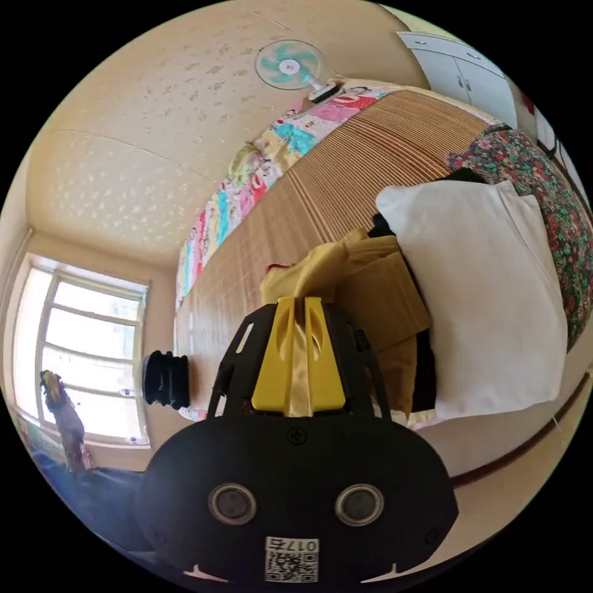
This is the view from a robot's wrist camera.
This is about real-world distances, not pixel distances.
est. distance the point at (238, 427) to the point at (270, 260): 67 cm
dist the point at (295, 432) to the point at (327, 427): 1 cm
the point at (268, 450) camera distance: 4 cm
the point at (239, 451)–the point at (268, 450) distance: 1 cm
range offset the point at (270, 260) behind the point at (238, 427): 63 cm
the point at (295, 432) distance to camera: 5 cm
